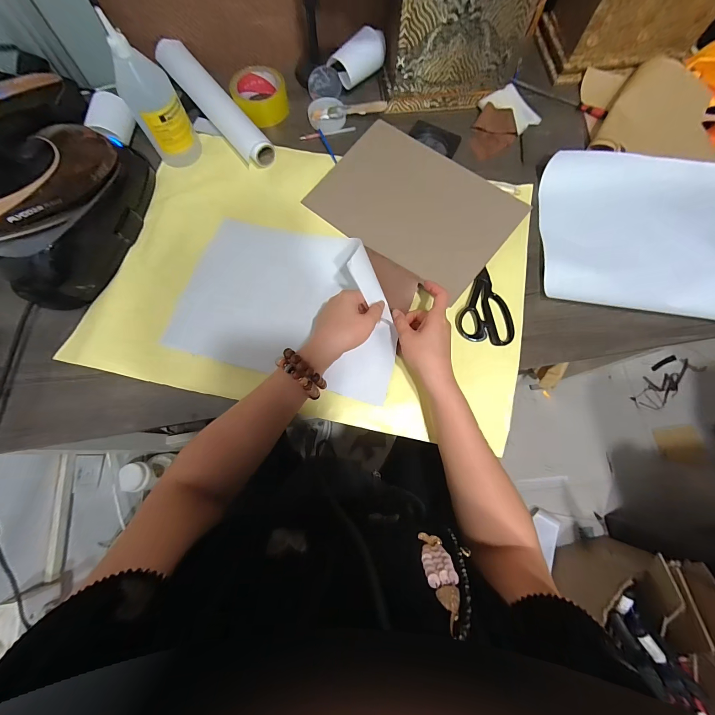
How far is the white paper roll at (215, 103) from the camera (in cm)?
58.0
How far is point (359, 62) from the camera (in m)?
0.559
